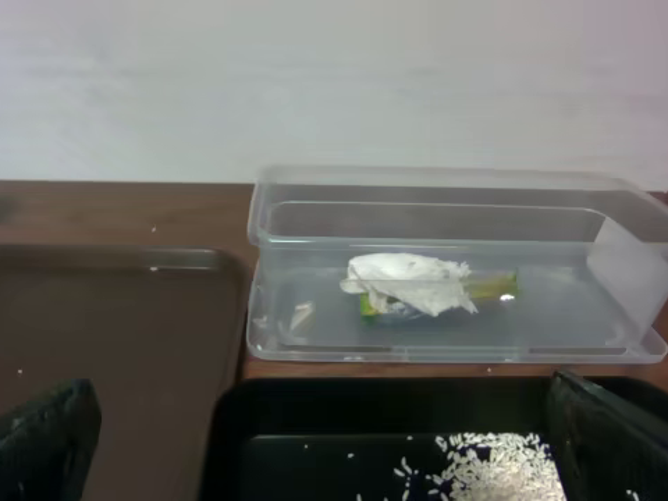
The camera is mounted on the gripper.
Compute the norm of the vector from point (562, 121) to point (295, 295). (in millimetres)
430 mm.

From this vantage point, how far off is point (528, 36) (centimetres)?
53.5 cm.

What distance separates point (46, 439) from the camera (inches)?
3.0 in.

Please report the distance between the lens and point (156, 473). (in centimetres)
25.1 cm.

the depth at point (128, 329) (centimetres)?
35.1 cm.

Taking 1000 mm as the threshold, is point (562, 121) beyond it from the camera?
Nope.

